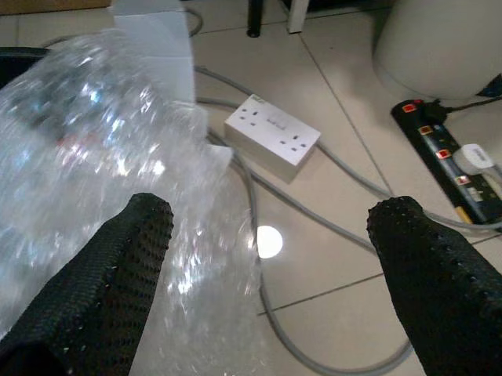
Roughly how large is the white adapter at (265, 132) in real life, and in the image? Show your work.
Actual size ~ 14.3 cm
Edges: (234, 112), (306, 159)
Size in the image = sqrt((306 - 234)**2 + (159 - 112)**2) = 86 px
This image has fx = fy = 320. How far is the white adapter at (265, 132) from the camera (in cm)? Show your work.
Distance = focal length * actual size / size in the image = 320 * 14.3 / 86 = 53.2 cm
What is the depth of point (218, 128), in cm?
55.0
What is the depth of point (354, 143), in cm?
55.5
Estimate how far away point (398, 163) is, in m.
0.539
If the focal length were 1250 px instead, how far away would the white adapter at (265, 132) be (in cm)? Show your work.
Distance = focal length * actual size / size in the image = 1250 * 14.3 / 86 = 207.8 cm
